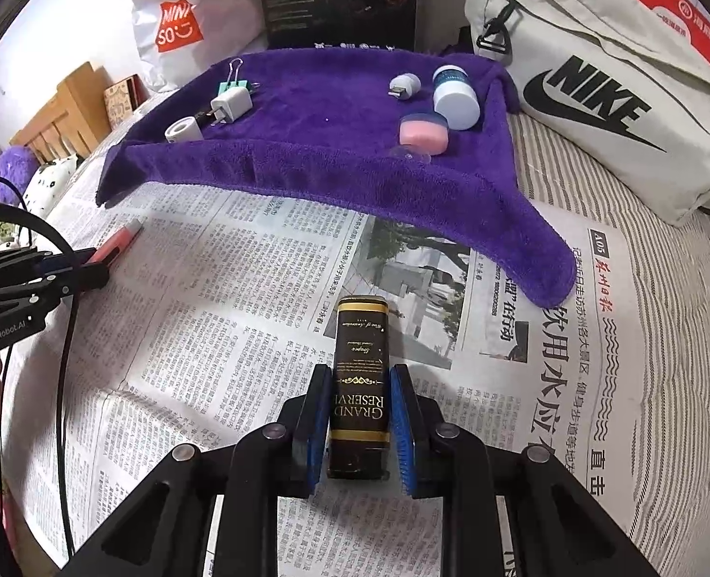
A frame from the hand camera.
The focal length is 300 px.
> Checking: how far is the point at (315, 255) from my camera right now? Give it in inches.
About 6.2in
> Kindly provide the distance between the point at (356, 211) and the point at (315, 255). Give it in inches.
About 1.5in
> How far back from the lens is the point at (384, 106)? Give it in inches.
About 8.9in
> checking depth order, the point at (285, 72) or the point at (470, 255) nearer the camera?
The point at (470, 255)
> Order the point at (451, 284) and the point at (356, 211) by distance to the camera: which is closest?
The point at (451, 284)
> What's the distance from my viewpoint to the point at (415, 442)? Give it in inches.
About 2.8in
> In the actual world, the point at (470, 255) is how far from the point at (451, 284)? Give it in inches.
About 0.9in
